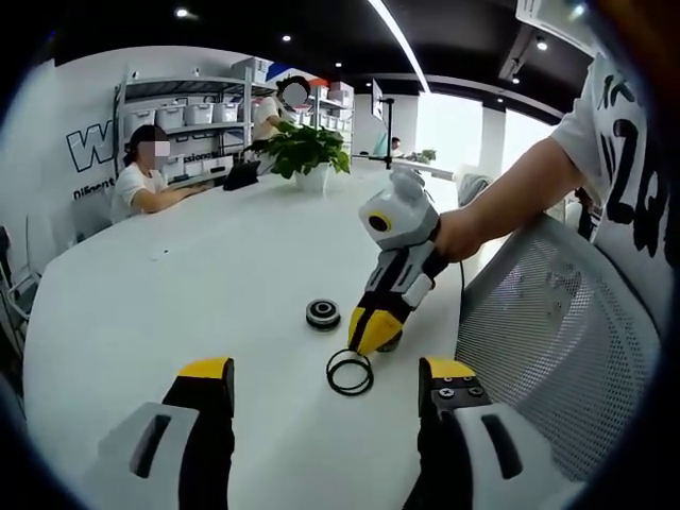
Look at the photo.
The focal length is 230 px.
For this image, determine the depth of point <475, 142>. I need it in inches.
About 154.1 in.

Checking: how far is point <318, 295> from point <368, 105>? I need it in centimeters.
About 576.1 cm.

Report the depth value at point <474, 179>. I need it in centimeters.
About 78.8 cm from the camera.

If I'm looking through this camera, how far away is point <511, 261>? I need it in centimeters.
It's roughly 26.6 cm from the lens.

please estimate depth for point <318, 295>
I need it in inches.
12.9 in from the camera.

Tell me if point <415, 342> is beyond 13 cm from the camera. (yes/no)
yes

